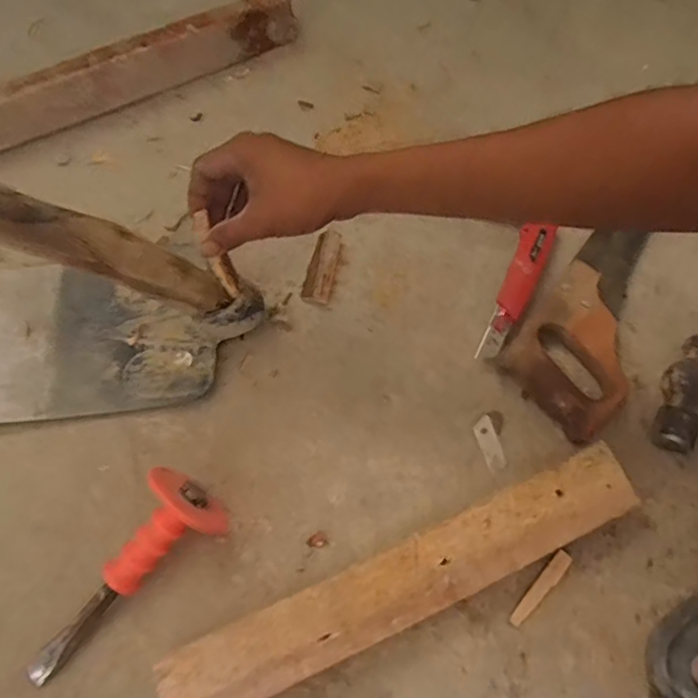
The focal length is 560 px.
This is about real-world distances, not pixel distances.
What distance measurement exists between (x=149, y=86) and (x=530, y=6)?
0.468 m

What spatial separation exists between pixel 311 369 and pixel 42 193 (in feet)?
1.217

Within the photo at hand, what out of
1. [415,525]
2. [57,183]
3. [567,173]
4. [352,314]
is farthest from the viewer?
[57,183]

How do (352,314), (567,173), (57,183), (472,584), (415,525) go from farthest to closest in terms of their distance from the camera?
(57,183), (352,314), (415,525), (472,584), (567,173)

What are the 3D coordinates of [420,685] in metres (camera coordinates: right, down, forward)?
(0.058, 0.274, 0.459)

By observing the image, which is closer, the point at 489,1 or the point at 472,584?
the point at 472,584

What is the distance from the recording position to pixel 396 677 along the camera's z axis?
462 mm

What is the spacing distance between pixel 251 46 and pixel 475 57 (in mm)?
263

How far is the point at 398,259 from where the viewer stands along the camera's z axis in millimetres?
584

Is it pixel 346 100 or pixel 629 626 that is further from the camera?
pixel 346 100

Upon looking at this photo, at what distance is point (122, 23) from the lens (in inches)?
28.44

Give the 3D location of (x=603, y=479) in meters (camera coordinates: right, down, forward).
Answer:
(0.212, 0.108, 0.468)

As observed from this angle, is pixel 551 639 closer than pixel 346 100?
Yes

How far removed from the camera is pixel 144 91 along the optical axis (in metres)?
0.654

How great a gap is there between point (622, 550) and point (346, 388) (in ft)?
0.918

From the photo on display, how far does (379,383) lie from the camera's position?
0.547 metres

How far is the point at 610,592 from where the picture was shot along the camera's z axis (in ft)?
1.549

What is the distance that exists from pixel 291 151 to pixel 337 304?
0.667 feet

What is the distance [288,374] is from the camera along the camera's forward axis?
0.551m

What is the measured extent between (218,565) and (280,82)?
532 millimetres

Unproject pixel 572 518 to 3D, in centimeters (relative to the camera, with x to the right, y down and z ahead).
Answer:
(18.3, 13.9, 46.2)

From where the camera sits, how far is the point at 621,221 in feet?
1.150

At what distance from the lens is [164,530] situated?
45.9 cm
